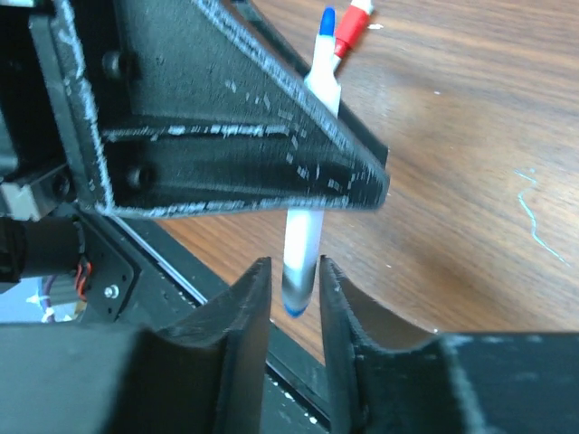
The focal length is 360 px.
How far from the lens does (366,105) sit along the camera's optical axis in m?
0.249

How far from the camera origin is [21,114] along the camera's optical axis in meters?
0.086

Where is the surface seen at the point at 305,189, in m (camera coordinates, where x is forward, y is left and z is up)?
(0.107, -0.003, 0.010)

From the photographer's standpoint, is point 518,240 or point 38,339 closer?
point 38,339

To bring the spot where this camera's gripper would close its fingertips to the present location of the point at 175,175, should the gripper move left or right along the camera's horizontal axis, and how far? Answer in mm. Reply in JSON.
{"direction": "left", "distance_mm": 35}

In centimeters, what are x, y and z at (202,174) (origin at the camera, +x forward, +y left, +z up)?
(10.5, 2.8, 1.4)

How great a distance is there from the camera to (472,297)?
215mm

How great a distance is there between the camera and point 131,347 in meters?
0.034

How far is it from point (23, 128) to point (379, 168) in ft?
0.308

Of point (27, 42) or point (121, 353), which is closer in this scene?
point (121, 353)

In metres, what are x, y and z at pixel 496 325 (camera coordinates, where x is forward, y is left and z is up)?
(0.209, -0.118, -0.061)

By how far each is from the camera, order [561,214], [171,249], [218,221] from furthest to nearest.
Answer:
1. [171,249]
2. [218,221]
3. [561,214]

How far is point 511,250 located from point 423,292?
5.7 cm

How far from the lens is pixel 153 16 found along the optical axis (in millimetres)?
84

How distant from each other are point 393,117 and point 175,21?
0.183 m

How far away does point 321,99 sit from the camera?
0.336 feet

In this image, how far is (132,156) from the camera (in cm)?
9.8

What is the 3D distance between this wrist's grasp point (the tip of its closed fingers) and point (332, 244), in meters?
0.112

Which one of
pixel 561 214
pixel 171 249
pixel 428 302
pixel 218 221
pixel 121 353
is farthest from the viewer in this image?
pixel 171 249

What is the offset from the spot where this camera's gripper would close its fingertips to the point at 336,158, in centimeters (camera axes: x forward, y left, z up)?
(-4.7, -1.3, 3.6)

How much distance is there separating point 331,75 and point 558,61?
0.172 m

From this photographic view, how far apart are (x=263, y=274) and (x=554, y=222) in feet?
0.568

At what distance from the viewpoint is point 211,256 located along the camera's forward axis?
0.311 meters

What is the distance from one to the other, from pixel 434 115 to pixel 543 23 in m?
0.074

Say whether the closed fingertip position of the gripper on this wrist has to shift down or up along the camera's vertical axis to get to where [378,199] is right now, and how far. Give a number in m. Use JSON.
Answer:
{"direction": "up", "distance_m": 0.025}

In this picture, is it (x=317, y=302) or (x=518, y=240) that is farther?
(x=317, y=302)

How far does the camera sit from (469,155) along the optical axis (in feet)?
0.714
